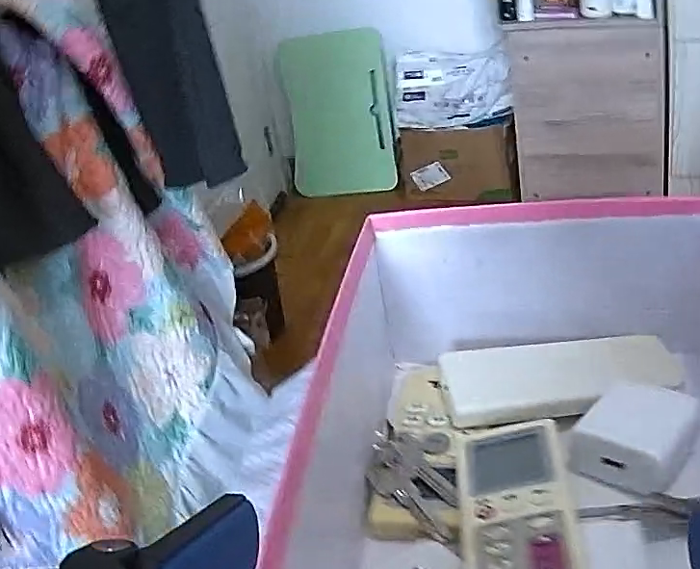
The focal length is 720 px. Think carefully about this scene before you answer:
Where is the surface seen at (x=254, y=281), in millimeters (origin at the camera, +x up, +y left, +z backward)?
(9, 231, -1738)

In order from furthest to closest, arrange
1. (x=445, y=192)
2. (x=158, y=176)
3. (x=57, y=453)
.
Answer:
(x=445, y=192) → (x=158, y=176) → (x=57, y=453)

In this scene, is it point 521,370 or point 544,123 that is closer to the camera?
point 521,370

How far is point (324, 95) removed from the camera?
96.62 inches

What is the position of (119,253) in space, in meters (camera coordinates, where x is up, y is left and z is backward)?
(0.051, 0.362, -1.091)

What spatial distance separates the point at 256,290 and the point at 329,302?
0.932ft

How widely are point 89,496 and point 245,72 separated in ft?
5.74

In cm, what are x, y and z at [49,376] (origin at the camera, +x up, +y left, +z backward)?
(-10.8, 37.9, -84.3)

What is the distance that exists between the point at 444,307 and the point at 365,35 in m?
2.05

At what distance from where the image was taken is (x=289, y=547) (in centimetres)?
24.2

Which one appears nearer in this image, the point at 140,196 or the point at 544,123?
the point at 140,196

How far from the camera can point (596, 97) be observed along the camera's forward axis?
193.9cm

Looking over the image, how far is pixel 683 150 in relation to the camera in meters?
1.93

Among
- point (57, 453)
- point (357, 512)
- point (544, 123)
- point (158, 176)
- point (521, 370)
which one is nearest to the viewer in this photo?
point (357, 512)

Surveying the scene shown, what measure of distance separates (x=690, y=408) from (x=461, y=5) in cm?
205.7

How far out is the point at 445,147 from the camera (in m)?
2.27

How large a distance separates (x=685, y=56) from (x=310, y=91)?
125.3cm

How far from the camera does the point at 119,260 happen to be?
1092mm

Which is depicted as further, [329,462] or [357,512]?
[357,512]

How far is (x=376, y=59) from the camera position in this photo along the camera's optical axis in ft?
7.66

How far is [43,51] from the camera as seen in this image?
0.95 m

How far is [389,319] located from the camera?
1.466 ft

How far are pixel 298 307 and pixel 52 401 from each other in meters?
1.18
